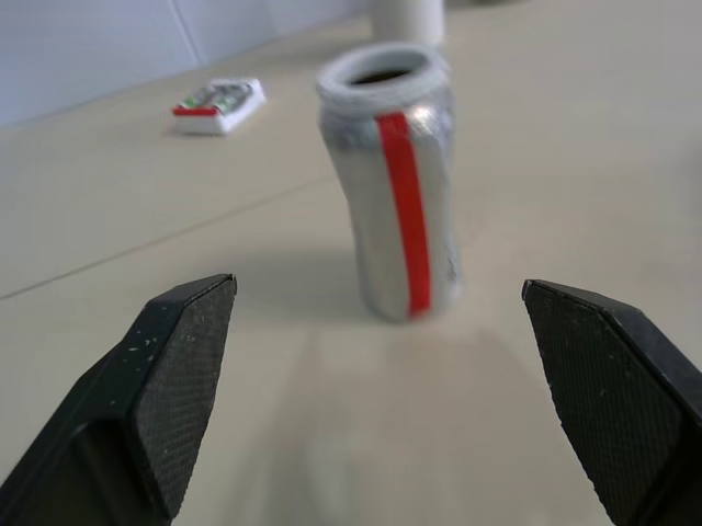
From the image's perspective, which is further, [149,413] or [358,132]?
[358,132]

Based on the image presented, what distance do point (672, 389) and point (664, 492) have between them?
14mm

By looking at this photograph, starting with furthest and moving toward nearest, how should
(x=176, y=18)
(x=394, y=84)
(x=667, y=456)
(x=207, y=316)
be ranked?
(x=176, y=18)
(x=394, y=84)
(x=207, y=316)
(x=667, y=456)

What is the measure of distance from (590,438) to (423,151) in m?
0.10

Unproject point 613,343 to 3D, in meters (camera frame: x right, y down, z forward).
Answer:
(0.042, 0.013, 0.069)

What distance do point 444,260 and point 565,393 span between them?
0.10 meters

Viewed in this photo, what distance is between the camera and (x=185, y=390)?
0.232 feet

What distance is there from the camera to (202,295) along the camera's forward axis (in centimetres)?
8.2

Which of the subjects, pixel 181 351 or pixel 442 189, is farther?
pixel 442 189

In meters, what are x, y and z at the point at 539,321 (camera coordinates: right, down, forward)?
(0.042, 0.013, 0.097)

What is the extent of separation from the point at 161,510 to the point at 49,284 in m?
0.28

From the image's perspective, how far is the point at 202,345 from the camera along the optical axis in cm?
7.8

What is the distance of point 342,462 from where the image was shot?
0.515 ft

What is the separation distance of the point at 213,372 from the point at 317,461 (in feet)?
0.30

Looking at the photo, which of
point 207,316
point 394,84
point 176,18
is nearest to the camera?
point 207,316

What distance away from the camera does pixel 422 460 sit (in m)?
0.15

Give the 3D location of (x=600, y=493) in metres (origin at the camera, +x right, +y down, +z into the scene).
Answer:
(0.042, 0.039, 0.072)

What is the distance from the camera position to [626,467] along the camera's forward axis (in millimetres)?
65

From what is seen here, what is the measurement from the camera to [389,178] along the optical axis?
151mm

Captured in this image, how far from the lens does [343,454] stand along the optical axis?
15.9cm

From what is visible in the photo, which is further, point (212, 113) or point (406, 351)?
point (212, 113)

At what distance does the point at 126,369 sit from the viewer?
61mm

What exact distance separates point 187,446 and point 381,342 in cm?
13.0
